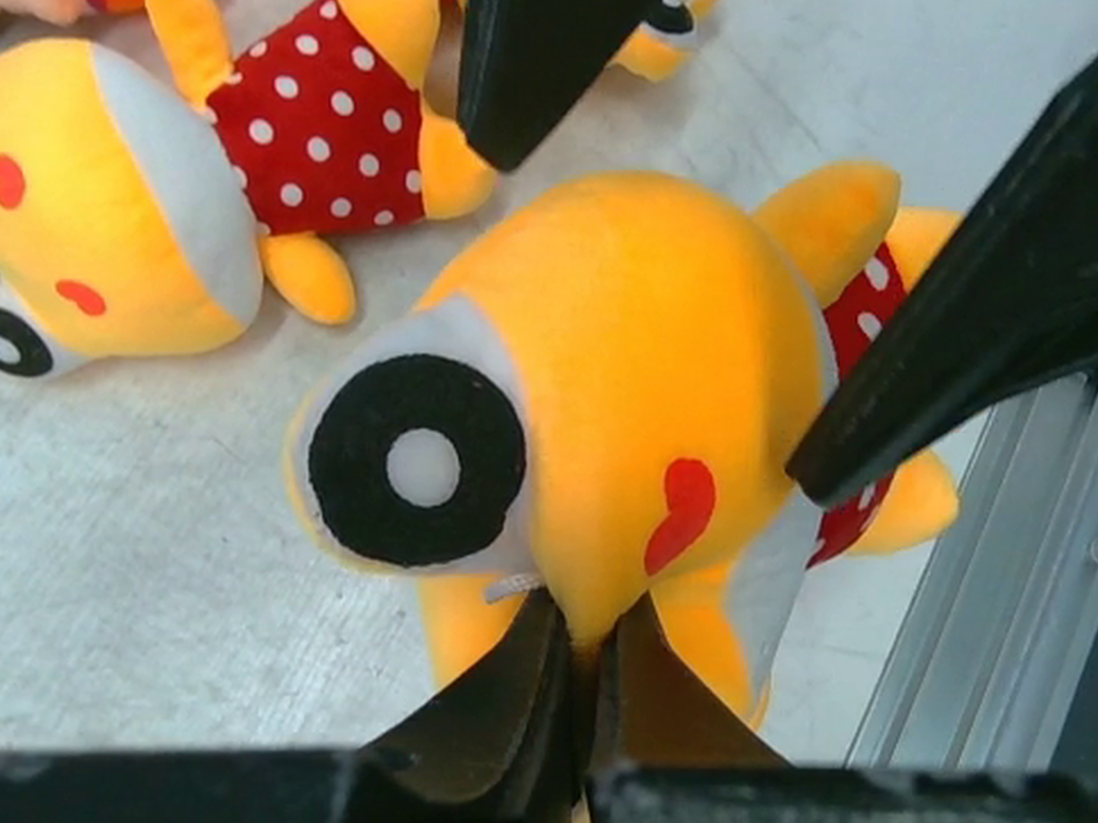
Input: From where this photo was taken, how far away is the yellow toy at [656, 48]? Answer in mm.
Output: About 352 mm.
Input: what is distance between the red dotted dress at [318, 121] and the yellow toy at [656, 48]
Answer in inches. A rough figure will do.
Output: About 5 in.
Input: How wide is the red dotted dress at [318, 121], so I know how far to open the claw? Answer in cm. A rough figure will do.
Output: About 8 cm.
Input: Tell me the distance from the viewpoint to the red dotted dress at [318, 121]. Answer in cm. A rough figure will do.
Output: About 33 cm.
